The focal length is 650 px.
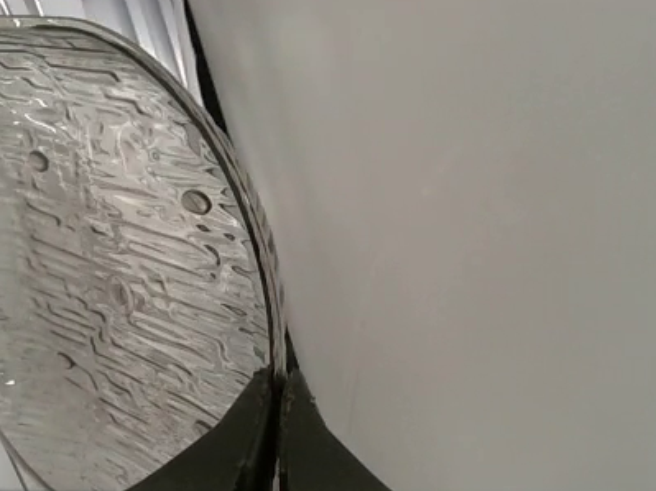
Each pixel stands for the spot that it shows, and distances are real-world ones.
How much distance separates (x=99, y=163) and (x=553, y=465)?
0.302 meters

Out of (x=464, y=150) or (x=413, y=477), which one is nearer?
(x=464, y=150)

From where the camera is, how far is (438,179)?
1.180 ft

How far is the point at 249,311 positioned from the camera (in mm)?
157

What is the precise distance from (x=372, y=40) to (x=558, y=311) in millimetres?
177

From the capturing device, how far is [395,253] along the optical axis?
402 millimetres

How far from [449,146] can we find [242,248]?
0.717ft

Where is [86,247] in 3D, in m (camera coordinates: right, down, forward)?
(-0.067, 0.001, 0.178)

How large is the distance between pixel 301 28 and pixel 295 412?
0.340 m

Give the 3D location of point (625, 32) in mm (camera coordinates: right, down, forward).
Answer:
(118, -84, 268)

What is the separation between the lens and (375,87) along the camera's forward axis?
1.234 ft

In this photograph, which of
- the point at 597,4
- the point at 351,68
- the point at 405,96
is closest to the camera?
the point at 597,4

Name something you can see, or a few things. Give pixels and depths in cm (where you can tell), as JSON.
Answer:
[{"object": "clear plate", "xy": [86, 253]}, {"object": "white wall", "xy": [520, 156], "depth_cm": 31.9}]

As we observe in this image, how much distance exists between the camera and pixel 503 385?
1.200 ft

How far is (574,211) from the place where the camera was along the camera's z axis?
0.305 m

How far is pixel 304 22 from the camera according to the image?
405 millimetres

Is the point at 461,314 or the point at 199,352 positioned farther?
the point at 461,314

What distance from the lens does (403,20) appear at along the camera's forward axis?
349 mm
